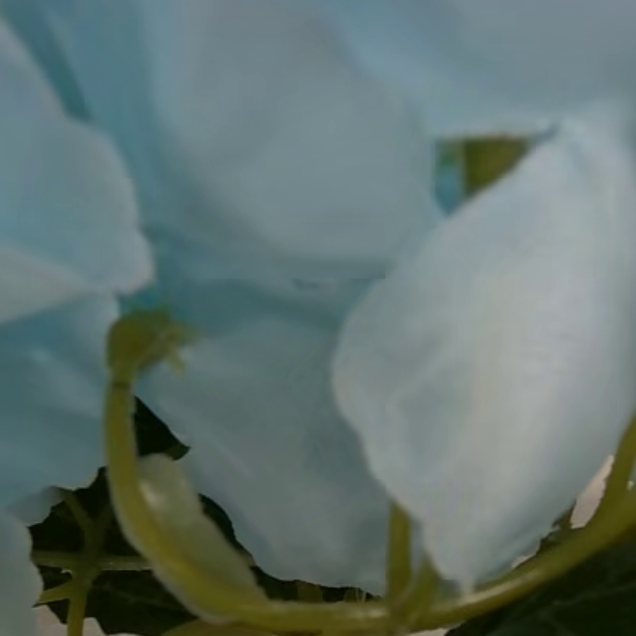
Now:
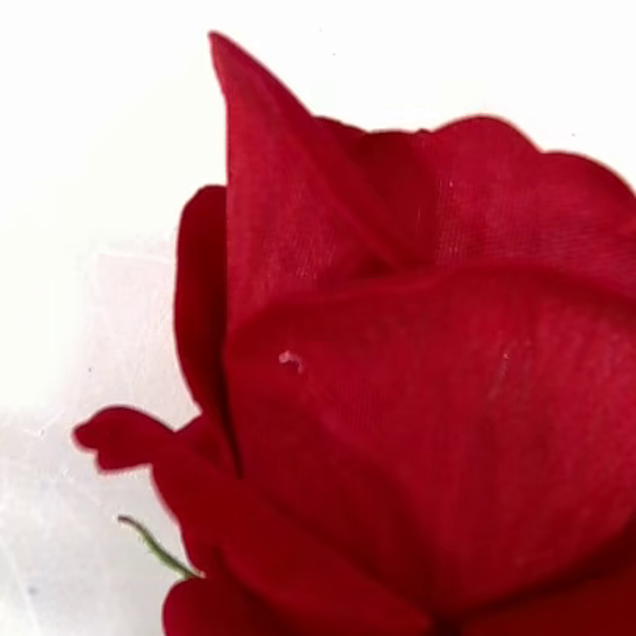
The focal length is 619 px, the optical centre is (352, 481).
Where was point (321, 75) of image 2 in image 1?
out of view
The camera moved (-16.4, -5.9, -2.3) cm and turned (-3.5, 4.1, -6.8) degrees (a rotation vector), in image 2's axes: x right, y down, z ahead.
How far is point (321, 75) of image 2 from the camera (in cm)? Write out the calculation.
Same point in image 1: out of view, so can't triangulate
Depth: about 10.1 cm
